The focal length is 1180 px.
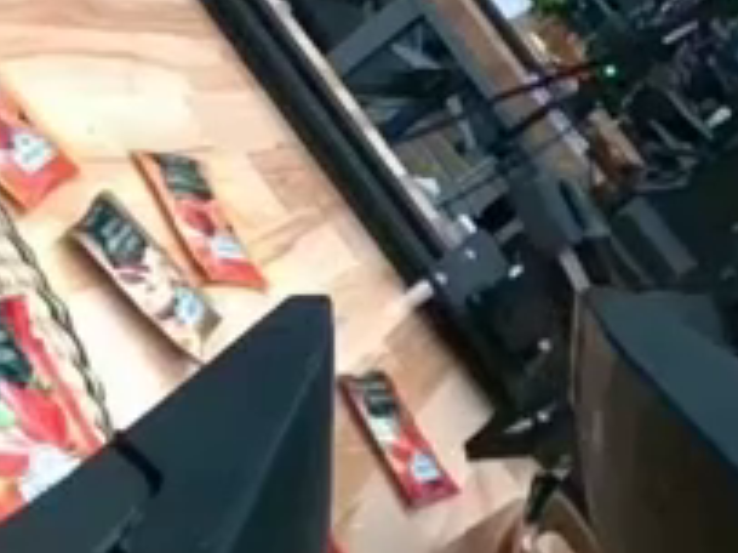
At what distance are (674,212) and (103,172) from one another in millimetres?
339

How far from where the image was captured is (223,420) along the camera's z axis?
8.0 cm

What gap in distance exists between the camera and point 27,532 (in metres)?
0.065

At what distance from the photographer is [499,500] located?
0.671 meters

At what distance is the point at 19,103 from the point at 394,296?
0.319 metres

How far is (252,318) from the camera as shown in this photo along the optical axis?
0.551m

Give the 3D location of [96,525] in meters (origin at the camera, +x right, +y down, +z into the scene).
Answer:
(-0.015, 0.013, 0.066)

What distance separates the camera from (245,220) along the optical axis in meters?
0.613

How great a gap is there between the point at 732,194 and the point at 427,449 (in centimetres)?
22.6

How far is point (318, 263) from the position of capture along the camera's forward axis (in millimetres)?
664

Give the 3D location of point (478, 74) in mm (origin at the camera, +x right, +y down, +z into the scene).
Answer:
(186, -349, 2001)

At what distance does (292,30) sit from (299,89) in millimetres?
81

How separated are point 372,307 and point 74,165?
25.1 cm

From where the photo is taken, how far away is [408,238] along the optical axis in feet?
2.581

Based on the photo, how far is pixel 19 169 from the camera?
1.469 ft

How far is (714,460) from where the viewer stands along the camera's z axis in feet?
0.251

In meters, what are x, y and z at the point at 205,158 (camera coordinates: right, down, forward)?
(-0.087, -0.064, 0.622)
